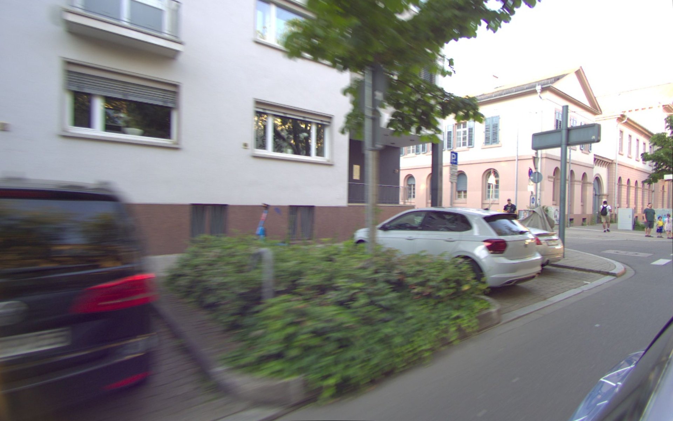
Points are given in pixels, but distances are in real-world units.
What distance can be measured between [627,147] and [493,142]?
1804cm

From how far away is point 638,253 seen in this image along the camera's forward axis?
11184 mm

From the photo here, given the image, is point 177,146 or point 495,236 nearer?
point 495,236

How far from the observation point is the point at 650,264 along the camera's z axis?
9.03 m

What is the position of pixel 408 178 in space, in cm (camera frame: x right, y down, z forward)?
(681, -237, 3102)

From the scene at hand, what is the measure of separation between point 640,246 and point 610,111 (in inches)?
964

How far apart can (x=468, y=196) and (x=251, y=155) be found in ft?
68.2

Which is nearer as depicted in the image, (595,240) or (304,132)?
(304,132)

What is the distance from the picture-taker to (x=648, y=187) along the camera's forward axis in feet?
125

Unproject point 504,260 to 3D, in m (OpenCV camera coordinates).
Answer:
(2.73, 0.83, 5.49)

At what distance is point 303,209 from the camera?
10623 mm

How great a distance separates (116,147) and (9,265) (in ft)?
20.8

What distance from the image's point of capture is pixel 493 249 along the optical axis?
218 inches

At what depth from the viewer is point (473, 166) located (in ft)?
84.4

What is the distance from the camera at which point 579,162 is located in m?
25.0

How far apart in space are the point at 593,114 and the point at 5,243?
33.5 metres

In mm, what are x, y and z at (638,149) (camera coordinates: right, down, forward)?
(30866, -5475, 35074)

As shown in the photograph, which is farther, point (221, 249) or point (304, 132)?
point (304, 132)

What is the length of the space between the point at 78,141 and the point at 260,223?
4.35 meters

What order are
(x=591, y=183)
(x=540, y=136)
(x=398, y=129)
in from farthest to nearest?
(x=591, y=183) → (x=540, y=136) → (x=398, y=129)

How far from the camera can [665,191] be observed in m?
40.5

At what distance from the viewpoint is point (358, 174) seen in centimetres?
1522

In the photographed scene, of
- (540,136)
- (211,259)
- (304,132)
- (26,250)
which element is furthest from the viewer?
(304,132)
